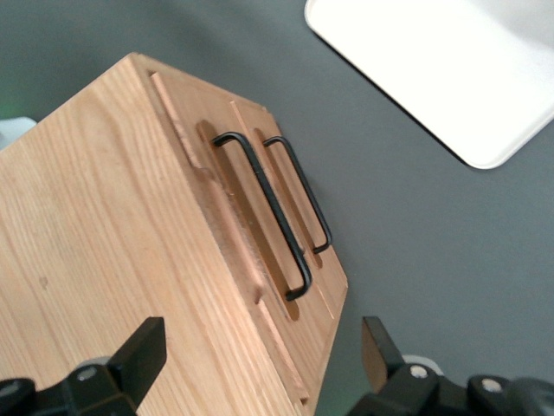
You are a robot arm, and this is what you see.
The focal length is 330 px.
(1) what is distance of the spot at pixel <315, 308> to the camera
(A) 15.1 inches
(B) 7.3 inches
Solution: A
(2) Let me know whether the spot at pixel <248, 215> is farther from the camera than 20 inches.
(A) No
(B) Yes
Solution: A
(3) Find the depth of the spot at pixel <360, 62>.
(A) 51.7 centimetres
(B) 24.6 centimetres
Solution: A
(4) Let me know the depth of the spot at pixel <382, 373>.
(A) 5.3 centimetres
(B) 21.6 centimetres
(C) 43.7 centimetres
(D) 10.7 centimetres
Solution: D
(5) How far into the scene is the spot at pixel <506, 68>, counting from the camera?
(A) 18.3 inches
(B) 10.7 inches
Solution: A
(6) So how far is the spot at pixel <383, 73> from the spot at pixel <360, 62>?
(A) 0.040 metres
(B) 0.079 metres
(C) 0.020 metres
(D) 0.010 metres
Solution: A
